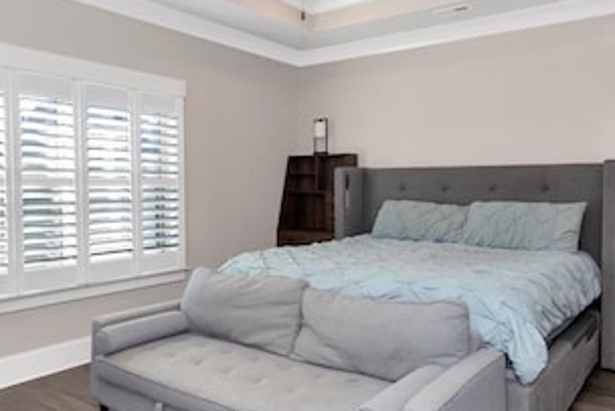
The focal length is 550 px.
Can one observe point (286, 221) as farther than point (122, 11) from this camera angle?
Yes

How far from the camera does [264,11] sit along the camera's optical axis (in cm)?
459

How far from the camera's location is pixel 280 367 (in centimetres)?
262

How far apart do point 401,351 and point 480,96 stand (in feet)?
10.1

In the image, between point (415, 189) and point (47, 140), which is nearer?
point (47, 140)

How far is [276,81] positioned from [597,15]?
9.54 ft

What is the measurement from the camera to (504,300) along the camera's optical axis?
2516 millimetres

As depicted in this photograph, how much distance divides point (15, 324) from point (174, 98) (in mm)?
2091

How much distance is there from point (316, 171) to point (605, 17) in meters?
2.79

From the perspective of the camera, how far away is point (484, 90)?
4751 mm

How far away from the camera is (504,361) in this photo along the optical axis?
2.43 m

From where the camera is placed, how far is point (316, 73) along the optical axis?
579 cm

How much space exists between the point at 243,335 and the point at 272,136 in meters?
3.02

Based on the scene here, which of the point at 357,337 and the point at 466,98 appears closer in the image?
the point at 357,337

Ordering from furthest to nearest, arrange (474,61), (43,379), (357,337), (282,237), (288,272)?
(282,237), (474,61), (43,379), (288,272), (357,337)

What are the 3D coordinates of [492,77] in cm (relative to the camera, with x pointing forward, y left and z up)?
(471, -158, 109)

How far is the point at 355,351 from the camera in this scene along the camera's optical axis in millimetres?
2503

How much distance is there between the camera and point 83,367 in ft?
13.0

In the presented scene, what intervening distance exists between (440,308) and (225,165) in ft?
10.3

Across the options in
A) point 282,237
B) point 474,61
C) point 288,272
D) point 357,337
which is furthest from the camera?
point 282,237

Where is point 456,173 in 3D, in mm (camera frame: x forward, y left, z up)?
(4827, -1297, 285)

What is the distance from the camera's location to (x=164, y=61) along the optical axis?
14.7 ft

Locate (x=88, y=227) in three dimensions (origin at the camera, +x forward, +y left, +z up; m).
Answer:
(3.97, 1.60, -0.16)
